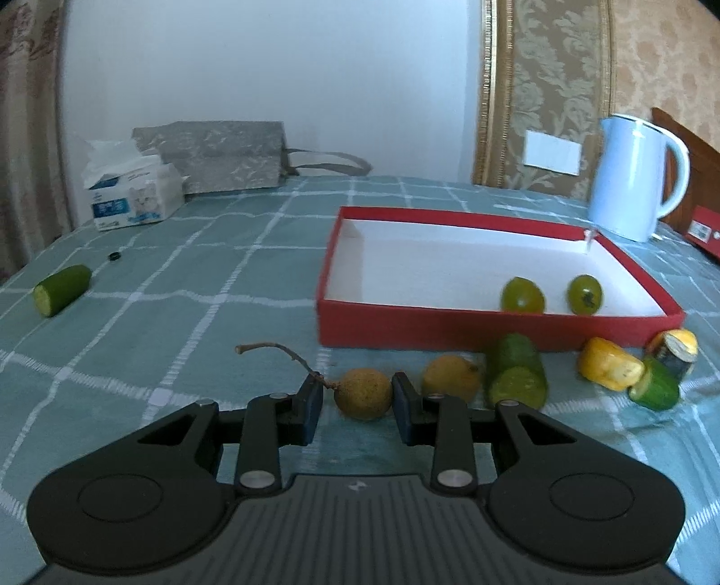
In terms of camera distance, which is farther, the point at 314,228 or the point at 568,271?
the point at 314,228

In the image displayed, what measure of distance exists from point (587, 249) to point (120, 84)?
45.01 inches

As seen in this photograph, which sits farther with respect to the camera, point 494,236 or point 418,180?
point 418,180

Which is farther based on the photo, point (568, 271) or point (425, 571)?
point (568, 271)

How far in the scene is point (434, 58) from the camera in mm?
653

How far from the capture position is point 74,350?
18.2 cm

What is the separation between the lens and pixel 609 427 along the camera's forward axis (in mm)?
146

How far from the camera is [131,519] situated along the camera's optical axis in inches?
1.57

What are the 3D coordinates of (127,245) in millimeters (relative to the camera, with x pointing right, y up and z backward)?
(-285, 67, -342)

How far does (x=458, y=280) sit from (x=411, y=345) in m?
0.11

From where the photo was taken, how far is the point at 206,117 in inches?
28.02

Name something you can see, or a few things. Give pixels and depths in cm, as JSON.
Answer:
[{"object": "checked tablecloth", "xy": [180, 315], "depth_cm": 22.9}, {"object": "round brown fruit", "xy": [363, 394], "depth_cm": 14.0}]

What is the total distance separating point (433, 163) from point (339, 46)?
383 mm

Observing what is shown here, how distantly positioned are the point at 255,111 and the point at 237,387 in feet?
2.54

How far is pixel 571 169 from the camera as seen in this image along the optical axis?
0.70 metres

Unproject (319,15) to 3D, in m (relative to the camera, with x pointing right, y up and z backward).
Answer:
(-0.092, 0.687, -0.591)

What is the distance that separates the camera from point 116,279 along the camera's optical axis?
0.901 feet

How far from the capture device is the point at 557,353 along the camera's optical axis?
7.97 inches
